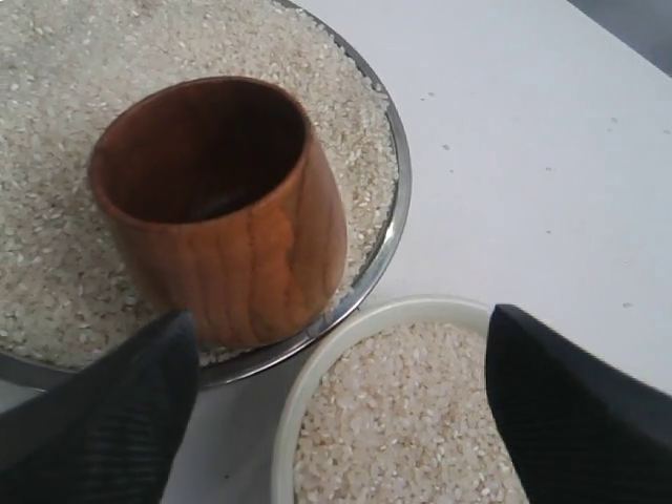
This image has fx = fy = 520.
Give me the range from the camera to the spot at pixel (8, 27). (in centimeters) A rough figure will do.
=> ~25 centimeters
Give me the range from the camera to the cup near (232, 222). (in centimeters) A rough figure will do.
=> ~13 centimeters
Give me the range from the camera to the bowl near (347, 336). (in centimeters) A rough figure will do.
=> ~19 centimeters
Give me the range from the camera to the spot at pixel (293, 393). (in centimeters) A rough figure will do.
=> ~17 centimeters
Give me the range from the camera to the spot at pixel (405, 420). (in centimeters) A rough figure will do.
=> ~19 centimeters
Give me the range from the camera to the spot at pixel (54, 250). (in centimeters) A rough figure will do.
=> ~21 centimeters
